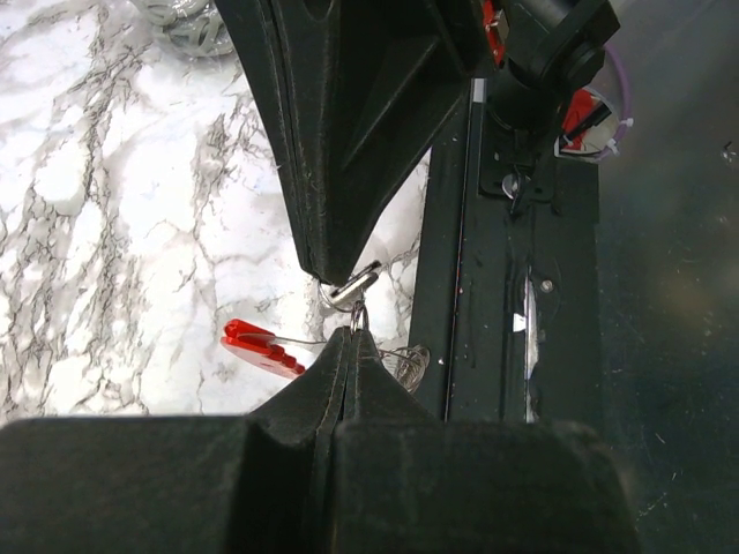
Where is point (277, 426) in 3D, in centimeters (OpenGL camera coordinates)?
(-1.5, -2.3, -7.3)

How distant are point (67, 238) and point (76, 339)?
94 mm

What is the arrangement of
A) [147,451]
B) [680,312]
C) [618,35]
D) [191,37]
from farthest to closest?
1. [618,35]
2. [191,37]
3. [680,312]
4. [147,451]

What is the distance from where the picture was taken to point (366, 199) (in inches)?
5.66

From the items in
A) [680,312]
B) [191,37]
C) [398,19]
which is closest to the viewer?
[398,19]

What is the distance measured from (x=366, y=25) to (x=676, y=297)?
393 mm

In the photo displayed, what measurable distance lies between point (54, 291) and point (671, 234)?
1.794 ft

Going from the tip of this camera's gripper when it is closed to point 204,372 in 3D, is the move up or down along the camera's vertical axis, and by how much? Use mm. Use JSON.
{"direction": "down", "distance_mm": 52}

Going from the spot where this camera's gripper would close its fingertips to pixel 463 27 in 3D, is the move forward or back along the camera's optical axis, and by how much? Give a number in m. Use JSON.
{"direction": "back", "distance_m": 0.019}

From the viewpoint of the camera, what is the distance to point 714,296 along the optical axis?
398 mm

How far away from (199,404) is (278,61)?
29.7 cm

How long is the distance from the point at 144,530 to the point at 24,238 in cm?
46.1

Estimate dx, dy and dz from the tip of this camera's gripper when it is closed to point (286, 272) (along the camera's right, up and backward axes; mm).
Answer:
(-67, 27, -239)

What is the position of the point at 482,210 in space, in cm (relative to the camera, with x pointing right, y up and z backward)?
(10.1, 6.7, -41.8)

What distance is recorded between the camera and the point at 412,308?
38.3cm

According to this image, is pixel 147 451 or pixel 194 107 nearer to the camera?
pixel 147 451

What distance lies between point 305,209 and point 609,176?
40.0cm

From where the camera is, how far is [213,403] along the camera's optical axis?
0.348 meters

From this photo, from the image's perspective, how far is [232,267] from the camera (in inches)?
15.24

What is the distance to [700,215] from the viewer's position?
0.425 m

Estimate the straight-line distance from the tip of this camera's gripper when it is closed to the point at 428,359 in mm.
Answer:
231

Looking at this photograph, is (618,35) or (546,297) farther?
(618,35)

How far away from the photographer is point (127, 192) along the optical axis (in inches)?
16.01

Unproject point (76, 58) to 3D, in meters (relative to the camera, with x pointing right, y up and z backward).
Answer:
(-0.302, 0.229, -0.456)

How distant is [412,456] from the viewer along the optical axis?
0.032 metres

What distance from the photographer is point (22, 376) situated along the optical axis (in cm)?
34.8

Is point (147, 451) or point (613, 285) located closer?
point (147, 451)
